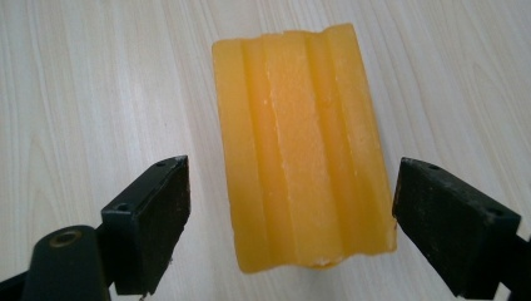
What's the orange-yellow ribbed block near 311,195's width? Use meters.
0.071m
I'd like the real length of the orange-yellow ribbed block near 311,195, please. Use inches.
4.4in
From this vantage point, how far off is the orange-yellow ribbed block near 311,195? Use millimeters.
120mm
